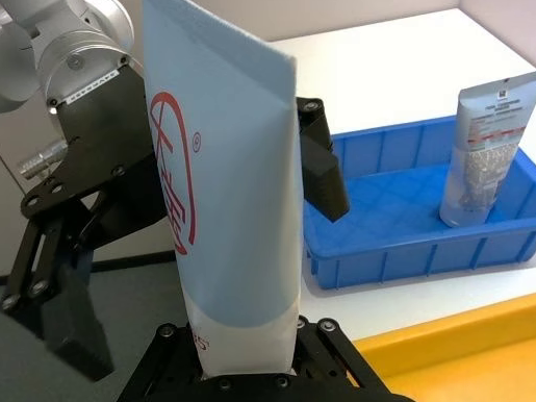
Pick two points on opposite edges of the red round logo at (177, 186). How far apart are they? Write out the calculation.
Physical span: about 4.1 cm
Edge pixels: (164, 91), (187, 253)
Apparent span = sqrt((187 - 164)^2 + (253 - 91)^2) = 164 px
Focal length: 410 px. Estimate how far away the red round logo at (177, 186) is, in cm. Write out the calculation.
Depth = focal length * physical span / apparent span = 410 * 4.1 / 164 = 10.2 cm
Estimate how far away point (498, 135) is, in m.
0.365
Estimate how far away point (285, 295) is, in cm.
10.9
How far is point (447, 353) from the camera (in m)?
0.340
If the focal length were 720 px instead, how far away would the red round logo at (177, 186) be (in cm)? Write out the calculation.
Depth = focal length * physical span / apparent span = 720 * 4.1 / 164 = 18.0 cm
